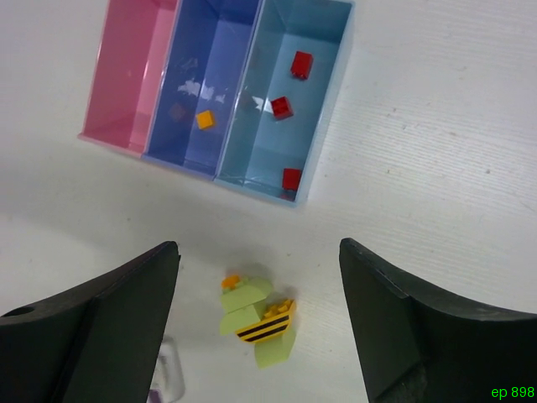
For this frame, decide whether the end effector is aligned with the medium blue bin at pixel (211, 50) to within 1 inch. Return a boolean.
false
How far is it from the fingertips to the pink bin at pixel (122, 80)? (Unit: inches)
11.4 inches
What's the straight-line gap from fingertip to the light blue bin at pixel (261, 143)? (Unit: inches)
8.4 inches
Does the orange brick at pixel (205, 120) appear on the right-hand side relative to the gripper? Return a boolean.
false
